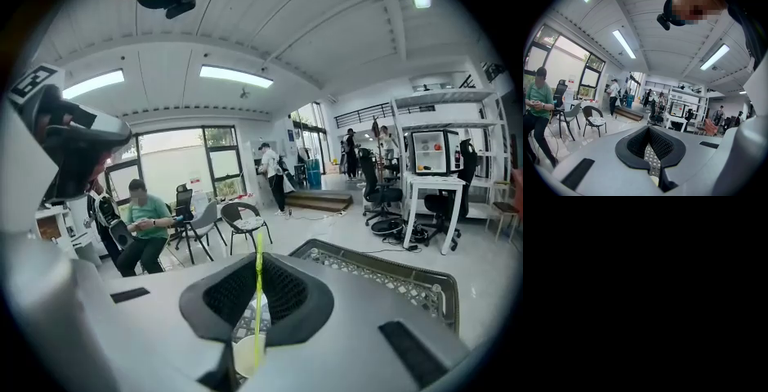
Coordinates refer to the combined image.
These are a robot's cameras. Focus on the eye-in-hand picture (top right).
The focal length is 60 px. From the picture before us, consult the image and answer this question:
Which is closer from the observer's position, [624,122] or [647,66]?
[624,122]

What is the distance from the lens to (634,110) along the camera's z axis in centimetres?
317.2

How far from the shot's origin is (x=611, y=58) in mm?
2372

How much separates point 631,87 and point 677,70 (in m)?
3.62

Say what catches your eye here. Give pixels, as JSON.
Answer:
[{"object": "cup", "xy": [654, 180]}]

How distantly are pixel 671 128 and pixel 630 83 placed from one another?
4.26m

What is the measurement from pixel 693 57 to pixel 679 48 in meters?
0.61

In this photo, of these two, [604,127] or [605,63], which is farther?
[605,63]

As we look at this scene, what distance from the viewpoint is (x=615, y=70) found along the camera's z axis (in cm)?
302.8

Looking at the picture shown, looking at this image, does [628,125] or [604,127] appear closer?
[604,127]

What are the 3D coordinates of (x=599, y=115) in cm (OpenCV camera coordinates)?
(-193.1, 70.8, 190.6)

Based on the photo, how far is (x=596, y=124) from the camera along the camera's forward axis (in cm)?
84.1

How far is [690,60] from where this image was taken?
62.14 inches

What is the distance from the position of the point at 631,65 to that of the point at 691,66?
3.02 metres

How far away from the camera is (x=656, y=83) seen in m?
5.18

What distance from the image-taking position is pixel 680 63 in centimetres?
202.7

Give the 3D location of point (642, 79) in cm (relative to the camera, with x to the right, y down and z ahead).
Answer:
(-36.0, -168.1, 507.0)

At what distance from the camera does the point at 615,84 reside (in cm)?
216.1
